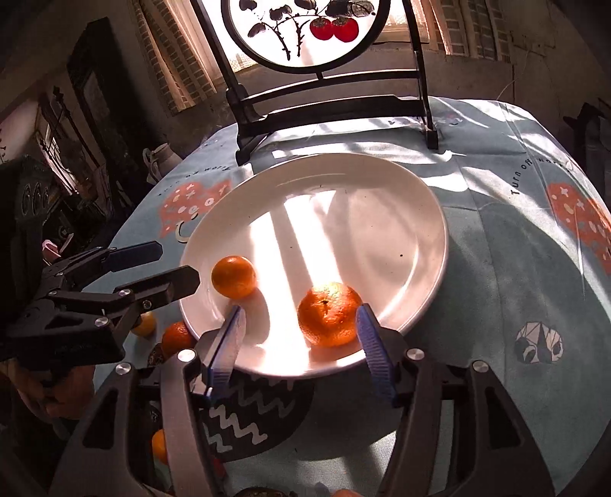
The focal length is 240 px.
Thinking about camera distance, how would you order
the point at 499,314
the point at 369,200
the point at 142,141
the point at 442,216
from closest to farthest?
the point at 499,314
the point at 442,216
the point at 369,200
the point at 142,141

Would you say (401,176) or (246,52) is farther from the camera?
(246,52)

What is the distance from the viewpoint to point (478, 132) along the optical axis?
0.278 metres

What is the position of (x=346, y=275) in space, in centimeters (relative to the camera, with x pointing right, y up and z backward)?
(3.6, -2.2, -19.4)

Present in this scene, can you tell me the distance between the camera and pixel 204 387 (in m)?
0.064

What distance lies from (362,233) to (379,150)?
0.168 m

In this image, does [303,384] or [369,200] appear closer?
[303,384]

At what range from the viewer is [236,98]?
1.246 ft

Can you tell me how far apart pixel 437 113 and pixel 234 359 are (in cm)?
51.9

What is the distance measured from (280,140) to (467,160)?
0.342 meters

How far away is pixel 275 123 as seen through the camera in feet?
1.356

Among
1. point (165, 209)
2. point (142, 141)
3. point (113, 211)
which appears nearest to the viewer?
point (165, 209)

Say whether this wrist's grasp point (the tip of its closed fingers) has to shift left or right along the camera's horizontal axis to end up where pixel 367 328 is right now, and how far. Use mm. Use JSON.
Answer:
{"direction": "right", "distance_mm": 28}

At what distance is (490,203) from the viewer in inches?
7.27

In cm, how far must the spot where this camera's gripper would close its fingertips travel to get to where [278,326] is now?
6.0

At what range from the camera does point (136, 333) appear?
206 millimetres

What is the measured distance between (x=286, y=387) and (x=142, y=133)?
66.14 inches

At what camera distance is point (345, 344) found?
144 millimetres

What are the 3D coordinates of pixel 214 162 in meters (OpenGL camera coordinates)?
(-0.194, 0.189, -0.463)

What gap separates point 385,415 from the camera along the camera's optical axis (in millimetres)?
118

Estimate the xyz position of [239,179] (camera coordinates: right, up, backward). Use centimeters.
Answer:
(-10.4, 11.5, -36.3)

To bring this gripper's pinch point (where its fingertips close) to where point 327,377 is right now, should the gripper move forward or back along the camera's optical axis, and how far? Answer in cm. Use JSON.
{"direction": "forward", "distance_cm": 1.9}

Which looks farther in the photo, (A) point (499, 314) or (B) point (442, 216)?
(B) point (442, 216)

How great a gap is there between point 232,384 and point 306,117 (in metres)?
0.428

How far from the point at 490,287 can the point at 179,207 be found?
1.461ft

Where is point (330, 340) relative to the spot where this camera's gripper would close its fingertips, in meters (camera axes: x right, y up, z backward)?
(0.016, -0.020, -0.009)

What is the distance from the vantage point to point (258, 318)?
191mm
